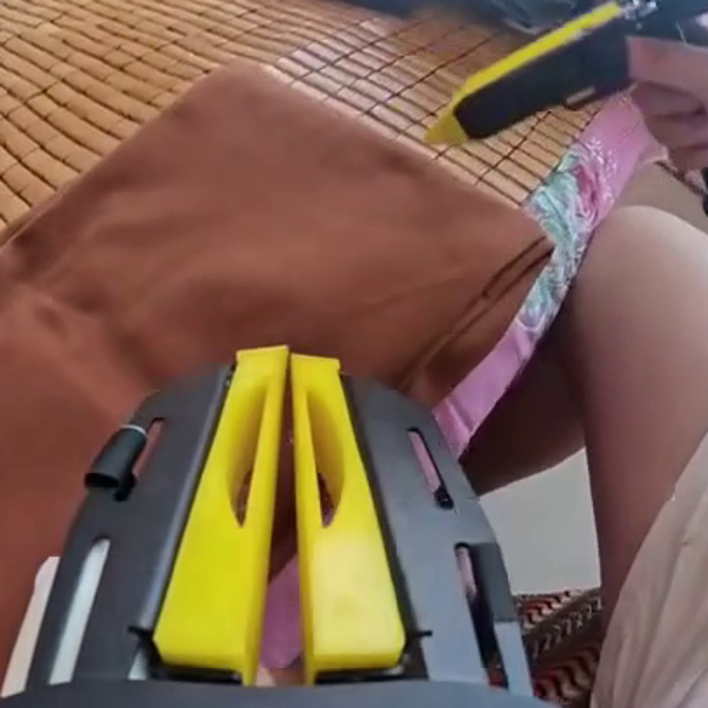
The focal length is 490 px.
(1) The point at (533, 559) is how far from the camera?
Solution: 0.842 metres.
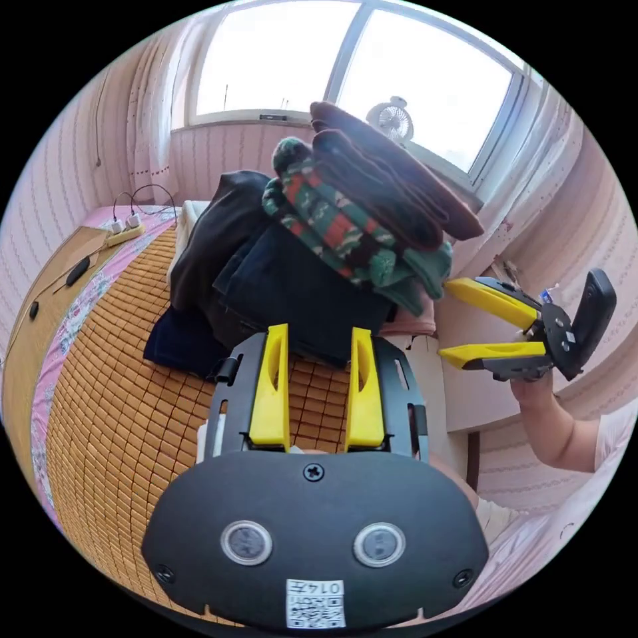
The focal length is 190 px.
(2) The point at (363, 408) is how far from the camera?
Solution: 0.070 metres.
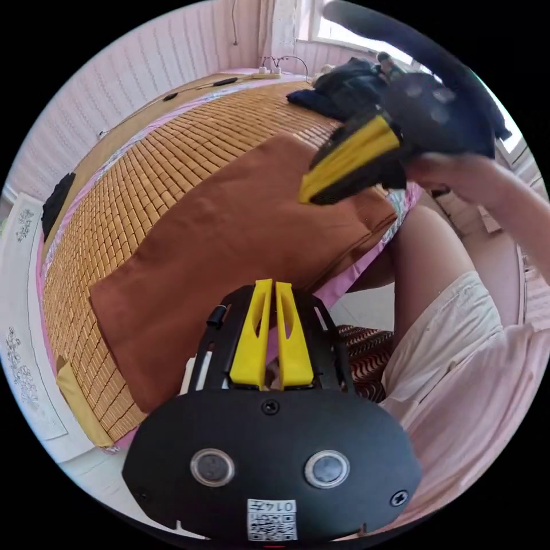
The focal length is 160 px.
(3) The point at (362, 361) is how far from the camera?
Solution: 0.340 metres.
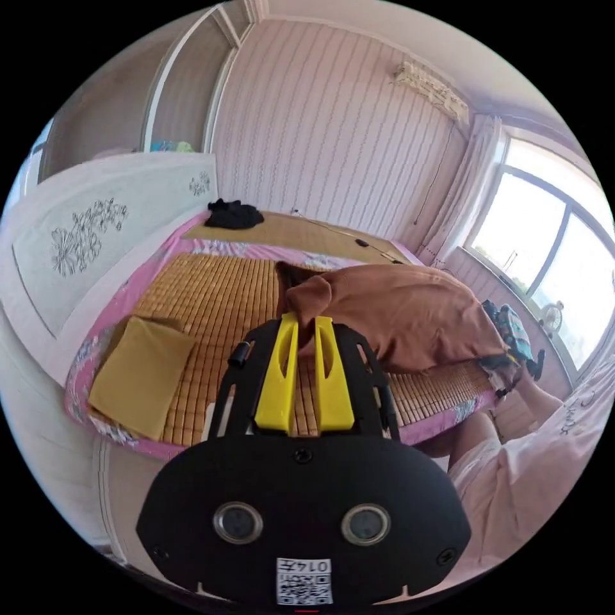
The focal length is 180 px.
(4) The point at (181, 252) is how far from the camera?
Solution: 0.828 metres.
